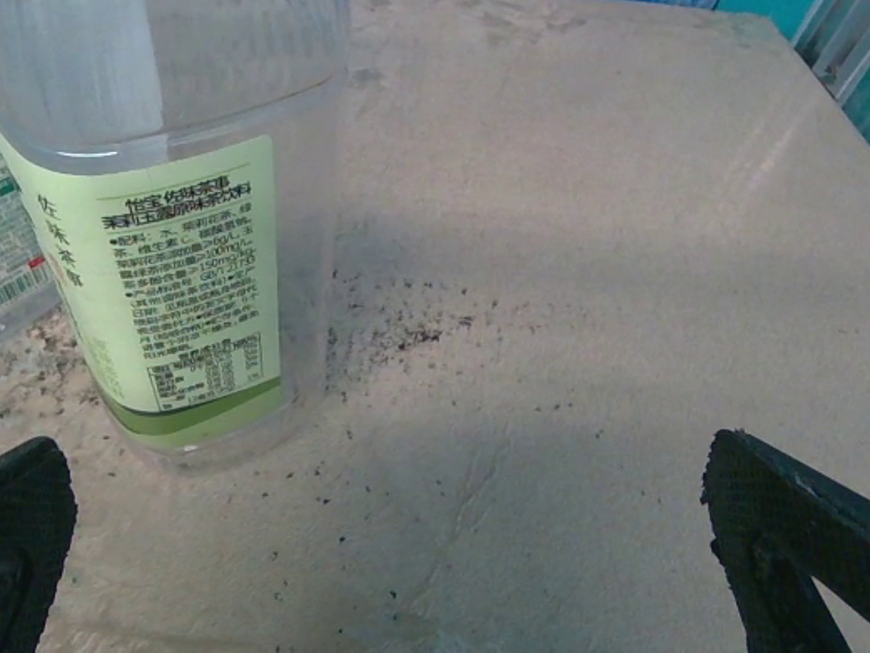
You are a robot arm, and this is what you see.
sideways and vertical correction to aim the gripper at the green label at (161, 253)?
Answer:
left: 4 centimeters and up: 2 centimeters
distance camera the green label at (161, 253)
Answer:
around 11 centimeters
